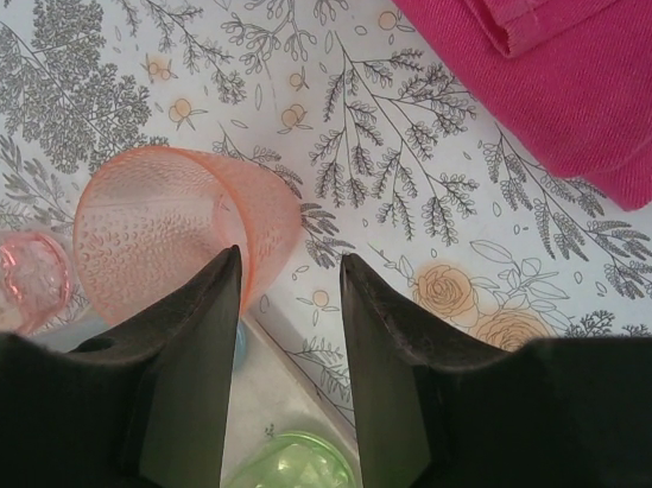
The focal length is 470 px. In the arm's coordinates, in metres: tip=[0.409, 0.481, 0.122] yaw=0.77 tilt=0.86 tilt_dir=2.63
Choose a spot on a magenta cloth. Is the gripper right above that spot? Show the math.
Magenta cloth: pixel (548, 12)
Spot straight below the gripper: (353, 228)
Offset right in the image ≈ 0.083 m
Offset up in the image ≈ 0.093 m
Image right, in the arm's axes = (cos(yaw), sin(yaw)) = (cos(0.77), sin(0.77)) = (0.718, 0.696)
Image up, in the arm's axes = (-sin(yaw), cos(yaw)) = (-0.696, 0.718)
Move = offset right * image right + offset up * image up = 0.083 * (0.718, 0.696) + 0.093 * (-0.696, 0.718) = (-0.005, 0.125) m
Goal = tip + move = (0.409, 0.481) + (-0.005, 0.125) = (0.404, 0.606) m
Distance to move = sqrt((-0.005)^2 + 0.125^2) = 0.125 m
Lined up (within 0.02 m)? 0.125 >= 0.02, so no
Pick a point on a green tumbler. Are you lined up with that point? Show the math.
Green tumbler: pixel (297, 458)
Spot straight below the gripper: (353, 228)
Offset right in the image ≈ -0.030 m
Offset up in the image ≈ -0.133 m
Image right, in the arm's axes = (cos(yaw), sin(yaw)) = (cos(0.77), sin(0.77)) = (0.718, 0.696)
Image up, in the arm's axes = (-sin(yaw), cos(yaw)) = (-0.696, 0.718)
Move = offset right * image right + offset up * image up = -0.030 * (0.718, 0.696) + (-0.133) * (-0.696, 0.718) = (0.071, -0.116) m
Goal = tip + move = (0.409, 0.481) + (0.071, -0.116) = (0.480, 0.365) m
Distance to move = sqrt(0.071^2 + (-0.116)^2) = 0.136 m
Lined up (within 0.02 m)? 0.136 >= 0.02, so no
